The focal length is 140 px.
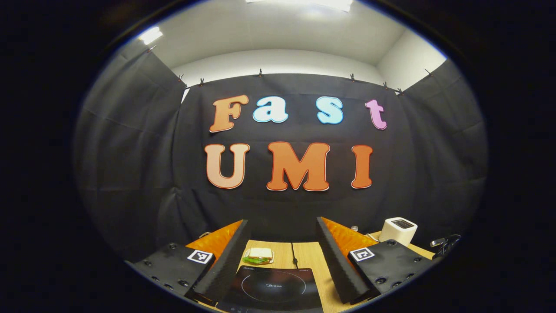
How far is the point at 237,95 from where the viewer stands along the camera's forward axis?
0.93m

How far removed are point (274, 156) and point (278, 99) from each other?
0.46 meters

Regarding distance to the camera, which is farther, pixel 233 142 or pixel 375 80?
pixel 375 80

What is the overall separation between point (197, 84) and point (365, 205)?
1930mm

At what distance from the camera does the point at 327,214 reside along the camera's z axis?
0.73 m

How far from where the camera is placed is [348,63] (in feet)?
4.73

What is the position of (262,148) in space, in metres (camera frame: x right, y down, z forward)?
(-0.093, -0.072, 0.826)

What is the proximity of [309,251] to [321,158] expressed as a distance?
607 millimetres

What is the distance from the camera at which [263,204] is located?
781 millimetres

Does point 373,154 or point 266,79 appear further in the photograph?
point 266,79

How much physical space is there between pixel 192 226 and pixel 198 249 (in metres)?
1.01

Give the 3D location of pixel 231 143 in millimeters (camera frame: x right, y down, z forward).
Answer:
(-298, -112, 852)

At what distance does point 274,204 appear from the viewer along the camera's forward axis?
2.541 feet

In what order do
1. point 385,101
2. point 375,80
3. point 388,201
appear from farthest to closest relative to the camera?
1. point 375,80
2. point 385,101
3. point 388,201

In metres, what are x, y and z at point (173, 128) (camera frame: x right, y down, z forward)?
(-0.820, -0.265, 0.845)

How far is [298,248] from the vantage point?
0.61 metres

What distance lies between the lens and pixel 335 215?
71.5 centimetres

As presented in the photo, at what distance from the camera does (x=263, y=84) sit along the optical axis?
938 millimetres

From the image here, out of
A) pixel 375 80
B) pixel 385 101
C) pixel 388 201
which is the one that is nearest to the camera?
pixel 388 201

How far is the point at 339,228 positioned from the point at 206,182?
0.91 meters

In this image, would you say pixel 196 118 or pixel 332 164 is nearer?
pixel 332 164

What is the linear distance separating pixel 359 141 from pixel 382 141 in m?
0.20

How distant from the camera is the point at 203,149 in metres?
0.88
